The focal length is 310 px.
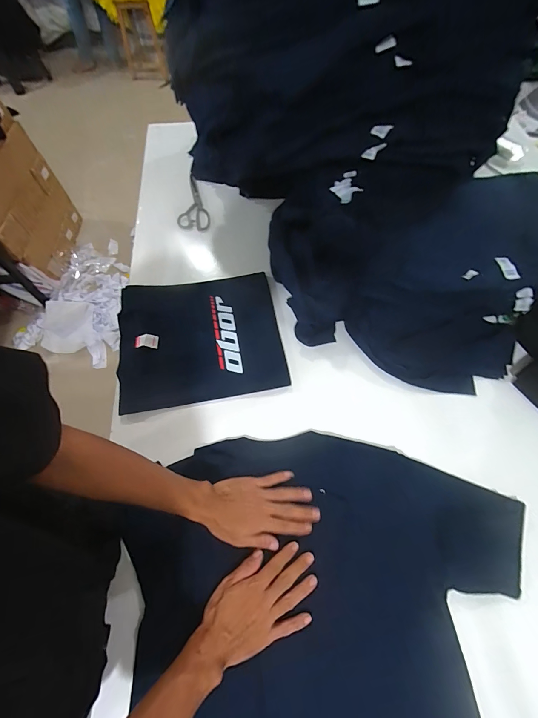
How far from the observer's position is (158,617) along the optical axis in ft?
1.560

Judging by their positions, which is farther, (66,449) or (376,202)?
(376,202)

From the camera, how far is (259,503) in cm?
51.5

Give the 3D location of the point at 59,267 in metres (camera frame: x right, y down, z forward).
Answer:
(-1.262, -0.552, 1.868)

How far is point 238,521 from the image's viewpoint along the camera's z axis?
490 mm

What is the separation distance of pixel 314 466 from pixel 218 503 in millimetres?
177

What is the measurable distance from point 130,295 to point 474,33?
0.823m

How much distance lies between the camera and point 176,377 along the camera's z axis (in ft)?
2.072

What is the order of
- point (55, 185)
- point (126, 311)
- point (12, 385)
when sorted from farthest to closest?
1. point (55, 185)
2. point (126, 311)
3. point (12, 385)

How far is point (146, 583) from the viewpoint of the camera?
488 mm

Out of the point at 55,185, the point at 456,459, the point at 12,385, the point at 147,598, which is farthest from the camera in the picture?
the point at 55,185

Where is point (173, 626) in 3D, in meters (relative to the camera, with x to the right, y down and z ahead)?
(-0.146, 0.409, 0.475)

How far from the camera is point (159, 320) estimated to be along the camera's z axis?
67.7 centimetres

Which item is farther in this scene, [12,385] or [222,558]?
[222,558]

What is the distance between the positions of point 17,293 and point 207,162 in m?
1.497

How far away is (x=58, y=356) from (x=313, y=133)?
164.7 cm

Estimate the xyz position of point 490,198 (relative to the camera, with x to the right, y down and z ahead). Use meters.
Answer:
(0.531, -0.385, 0.745)

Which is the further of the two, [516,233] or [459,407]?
[516,233]

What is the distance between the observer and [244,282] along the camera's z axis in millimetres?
731

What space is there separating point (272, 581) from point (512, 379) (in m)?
0.592

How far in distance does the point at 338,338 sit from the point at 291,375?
132mm

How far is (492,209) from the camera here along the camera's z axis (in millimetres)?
730

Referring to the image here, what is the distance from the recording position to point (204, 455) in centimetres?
55.9
